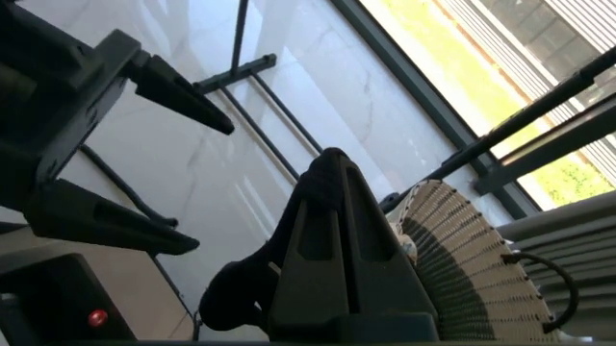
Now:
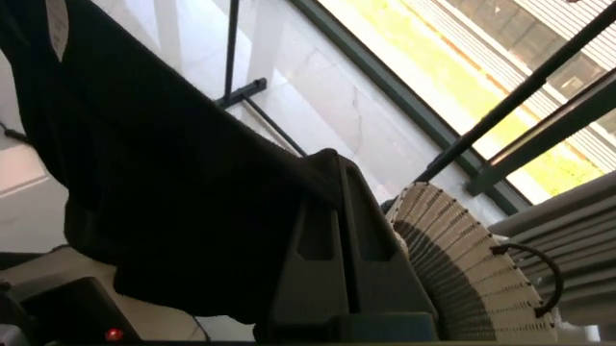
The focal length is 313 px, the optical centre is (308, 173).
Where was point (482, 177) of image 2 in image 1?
[492, 176]
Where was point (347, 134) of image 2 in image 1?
[357, 120]
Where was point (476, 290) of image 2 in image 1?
[480, 297]
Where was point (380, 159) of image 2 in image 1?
[388, 149]
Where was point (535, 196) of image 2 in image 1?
[543, 200]
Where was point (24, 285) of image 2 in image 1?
[3, 258]
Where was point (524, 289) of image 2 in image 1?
[533, 302]
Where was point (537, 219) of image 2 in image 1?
[546, 226]
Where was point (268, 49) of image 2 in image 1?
[280, 24]
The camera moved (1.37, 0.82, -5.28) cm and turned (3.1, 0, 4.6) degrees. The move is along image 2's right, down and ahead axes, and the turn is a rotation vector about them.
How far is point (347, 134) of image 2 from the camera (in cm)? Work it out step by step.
In image 1: (357, 120)
Lens distortion: small
Without the rotation = (357, 120) rotated by (-3.1, 0, -4.6) degrees = (353, 134)
Disparity in x = 353 − 347 = 6 px, too small to triangulate
Estimated depth ≈ 131.5 cm
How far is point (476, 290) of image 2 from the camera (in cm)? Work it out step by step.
In image 1: (480, 297)
Lens distortion: small
Without the rotation = (480, 297) rotated by (-3.1, 0, -4.6) degrees = (494, 302)
Disparity in x = 494 − 476 = 18 px
Pixels from centre = 494 − 308 = 186 px
Depth = (focal length × move right − pixels from centre × move ahead) ÷ disparity = (313 × 1.37 − 186 × (-5.28)) ÷ 18 = (428.81 − (-982.08)) ÷ 18 = 1410.89 ÷ 18 = 78.4 cm
